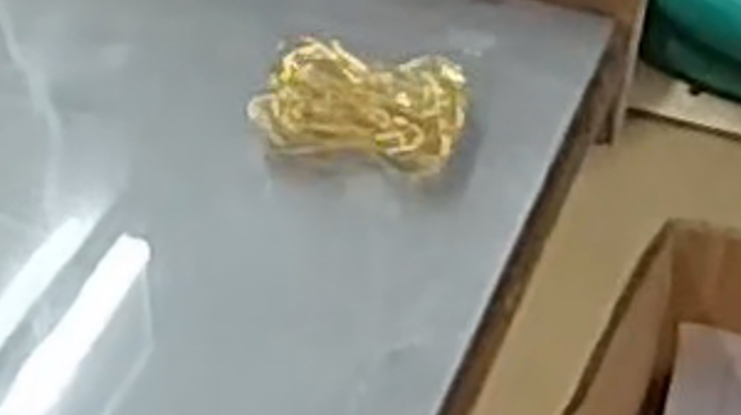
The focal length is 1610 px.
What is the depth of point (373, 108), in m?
0.57
